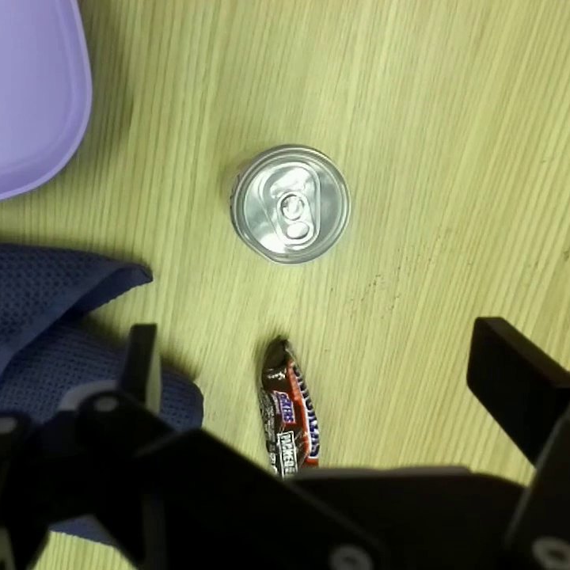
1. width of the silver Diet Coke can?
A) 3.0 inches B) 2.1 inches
B
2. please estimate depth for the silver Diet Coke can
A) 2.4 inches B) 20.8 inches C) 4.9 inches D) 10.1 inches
D
